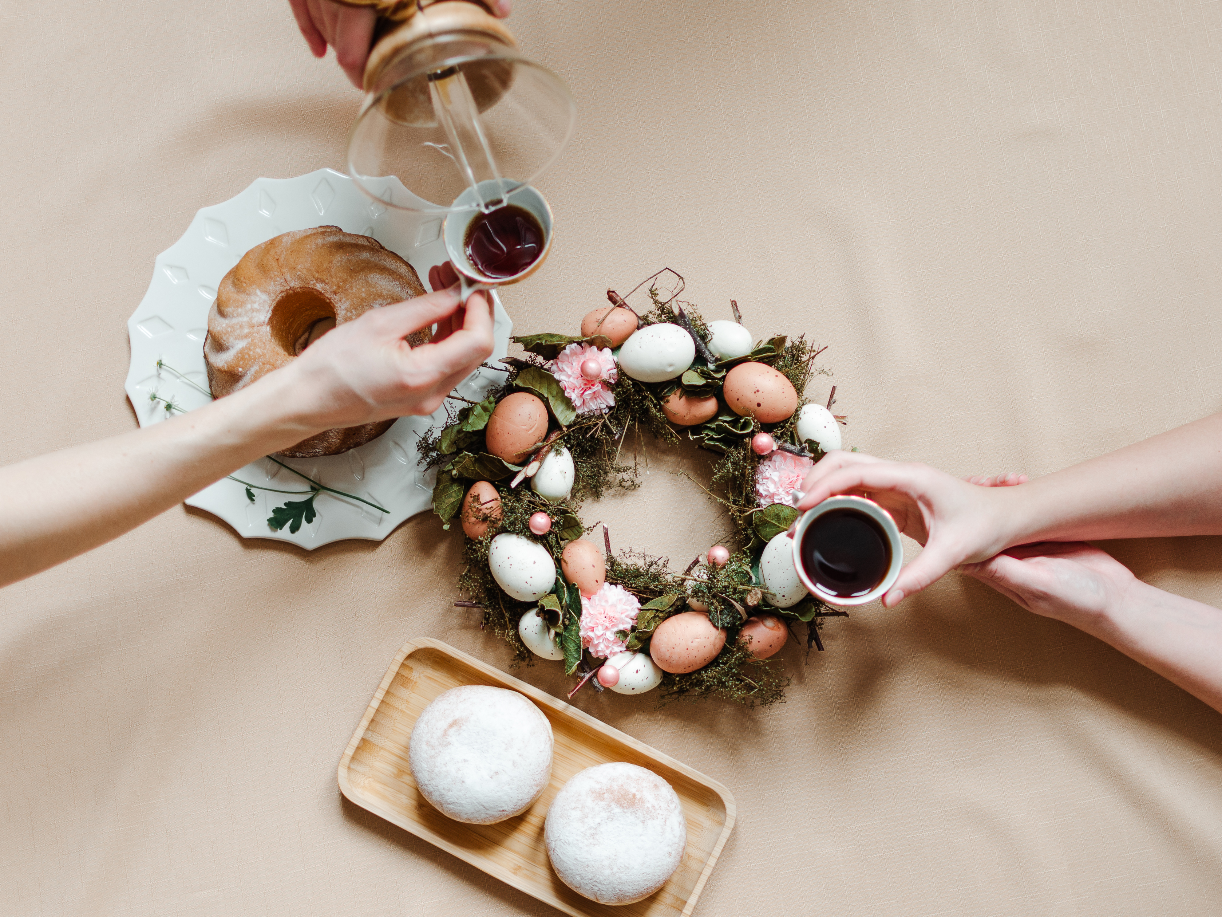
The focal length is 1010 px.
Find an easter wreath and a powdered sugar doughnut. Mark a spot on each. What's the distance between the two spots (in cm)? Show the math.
Easter wreath: at (581, 460), depth ≈ 67.3 cm
Powdered sugar doughnut: at (615, 833), depth ≈ 62.7 cm
Gap across the image ≈ 23.2 cm
Depth gap = 67.3 - 62.7 = 4.6 cm
Straight-line distance = √(gap across the image² + depth gap²) = √(23.2² + 4.6²) = 23.7 cm
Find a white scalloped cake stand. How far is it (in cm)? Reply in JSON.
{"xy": [186, 341], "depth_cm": 69.7}
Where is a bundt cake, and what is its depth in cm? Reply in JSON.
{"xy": [302, 312], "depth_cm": 68.3}
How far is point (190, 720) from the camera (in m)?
0.694
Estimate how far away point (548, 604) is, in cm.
62.7
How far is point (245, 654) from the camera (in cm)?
69.7
